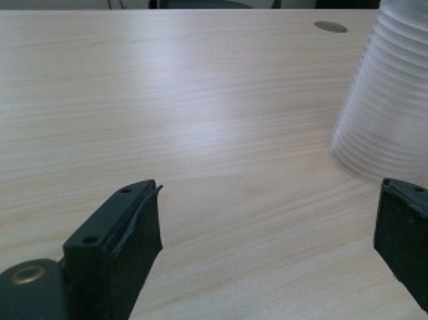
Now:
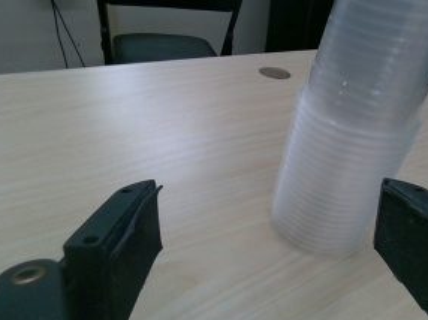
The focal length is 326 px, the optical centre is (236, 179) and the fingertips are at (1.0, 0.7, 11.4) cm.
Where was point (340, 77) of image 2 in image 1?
out of view
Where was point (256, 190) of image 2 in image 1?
[315, 124]
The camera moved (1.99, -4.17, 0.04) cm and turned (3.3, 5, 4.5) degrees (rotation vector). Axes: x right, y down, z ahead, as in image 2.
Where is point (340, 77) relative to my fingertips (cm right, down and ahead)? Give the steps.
In image 1: out of view, so can't triangulate
Depth ~ 15.8 cm
Right of the camera = (x - centre x) * depth / focal length = (340 - 236) * 15.8 / 326 = 5.0 cm
Down from the camera = (y - centre y) * depth / focal length = (77 - 179) * 15.8 / 326 = -4.9 cm
Offset = (right, down, depth) - fingertips = (5.0, -4.9, 15.8) - (1.0, 0.7, 11.4) = (4.0, -5.6, 4.4) cm
If I closed now, would that point be between the fingertips? no
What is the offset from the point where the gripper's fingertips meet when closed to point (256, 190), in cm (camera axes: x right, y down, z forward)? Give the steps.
In image 1: (315, 124)
Lens distortion: small
Corrected for the turn = (315, 124) rotated by (-3.3, -5, -4.5) degrees = (281, 139)
Disparity in y = 139 - 190 = -51 px
Pixels from centre = 139 - 179 = -40 px
Depth = (focal length * move down - pixels from centre * move ahead) / disparity = (326 * (-4.17) - (-40) * 0.04) / (-51) = (-1359.42 - (-1.6)) / (-51) = -1357.82 / (-51) = 26.6 cm
Right of the camera = (x - centre x) * depth / focal length = (256 - 236) * 26.6 / 326 = 1.6 cm
Down from the camera = (y - centre y) * depth / focal length = (190 - 179) * 26.6 / 326 = 0.9 cm
Offset = (right, down, depth) - fingertips = (1.6, 0.9, 26.6) - (1.0, 0.7, 11.4) = (0.6, 0.2, 15.2) cm
If I closed now, would that point be between the fingertips? no
